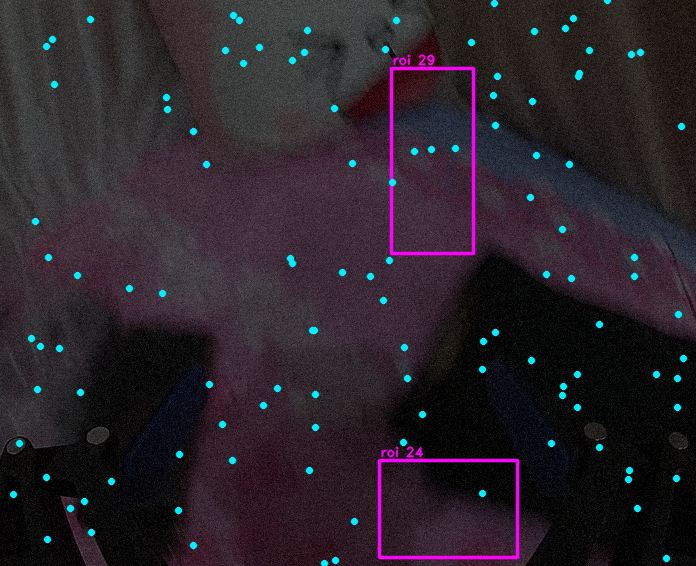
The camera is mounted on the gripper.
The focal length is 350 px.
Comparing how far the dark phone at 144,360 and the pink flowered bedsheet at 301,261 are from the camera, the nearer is the dark phone.
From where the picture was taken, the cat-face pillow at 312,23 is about 28.3 cm away.
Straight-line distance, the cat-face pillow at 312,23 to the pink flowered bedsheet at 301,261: 25.1 cm.
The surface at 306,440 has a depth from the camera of 19.0 cm.
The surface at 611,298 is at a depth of 26.6 cm.
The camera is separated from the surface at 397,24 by 32.3 cm.
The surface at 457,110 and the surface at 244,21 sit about 35.2 cm from each other.
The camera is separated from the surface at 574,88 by 31.4 cm.
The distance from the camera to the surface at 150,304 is 24.9 cm.
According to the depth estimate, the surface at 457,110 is 47.7 cm from the camera.
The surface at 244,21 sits 26.4 cm from the camera.
